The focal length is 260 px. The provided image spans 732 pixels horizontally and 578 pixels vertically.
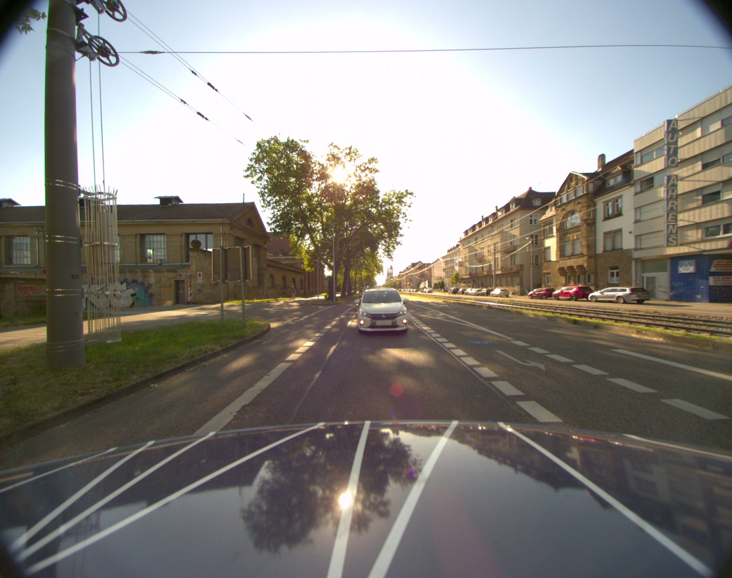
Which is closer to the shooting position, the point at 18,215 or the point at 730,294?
the point at 730,294

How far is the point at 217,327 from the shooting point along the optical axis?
9.17 m

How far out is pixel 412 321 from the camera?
11.9m

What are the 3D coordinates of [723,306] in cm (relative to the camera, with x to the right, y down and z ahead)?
(2524, 126, 1812)

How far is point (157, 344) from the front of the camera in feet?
22.3

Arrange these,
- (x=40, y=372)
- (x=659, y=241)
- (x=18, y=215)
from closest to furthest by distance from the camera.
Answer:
1. (x=40, y=372)
2. (x=659, y=241)
3. (x=18, y=215)

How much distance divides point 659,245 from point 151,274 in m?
44.9

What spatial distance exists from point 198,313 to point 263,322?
5.66m

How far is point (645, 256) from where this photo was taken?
81.6ft

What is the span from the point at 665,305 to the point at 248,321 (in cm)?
3086

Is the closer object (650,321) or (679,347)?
(679,347)

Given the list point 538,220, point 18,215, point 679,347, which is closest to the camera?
point 679,347

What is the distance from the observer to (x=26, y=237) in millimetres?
26098

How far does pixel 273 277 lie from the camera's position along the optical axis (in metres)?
37.7

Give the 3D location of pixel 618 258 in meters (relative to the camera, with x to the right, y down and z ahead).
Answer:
(27.14, -3.27, 27.76)

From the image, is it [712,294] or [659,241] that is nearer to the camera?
[712,294]

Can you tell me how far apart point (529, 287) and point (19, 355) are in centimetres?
5477

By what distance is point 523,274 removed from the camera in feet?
152

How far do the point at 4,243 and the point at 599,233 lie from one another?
6302 cm

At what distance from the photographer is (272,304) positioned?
2321cm

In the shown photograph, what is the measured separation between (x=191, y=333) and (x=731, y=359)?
13250 mm

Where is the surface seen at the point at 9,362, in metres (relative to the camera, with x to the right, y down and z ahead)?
(-7.09, 1.47, 5.15)

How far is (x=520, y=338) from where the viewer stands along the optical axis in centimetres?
763
